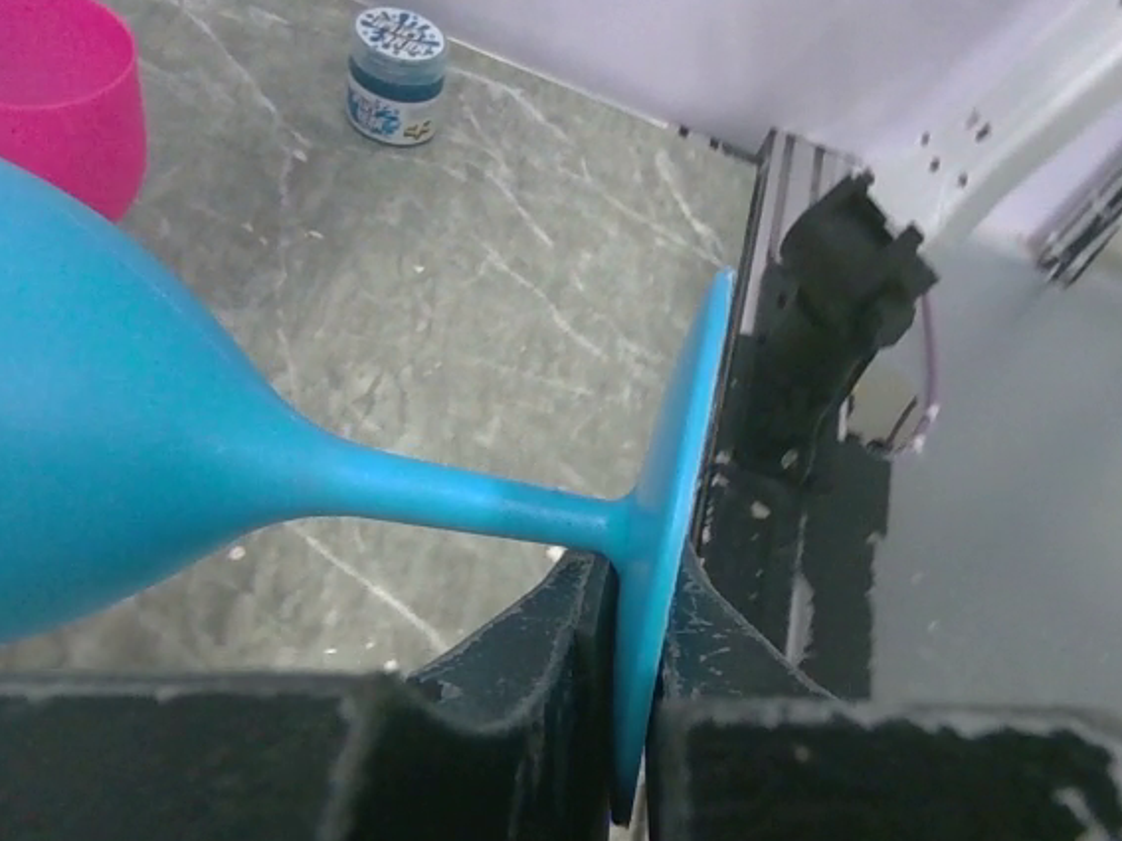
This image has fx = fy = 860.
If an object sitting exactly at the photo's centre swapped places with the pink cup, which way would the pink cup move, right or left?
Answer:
right
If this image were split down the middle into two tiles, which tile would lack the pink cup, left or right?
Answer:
right
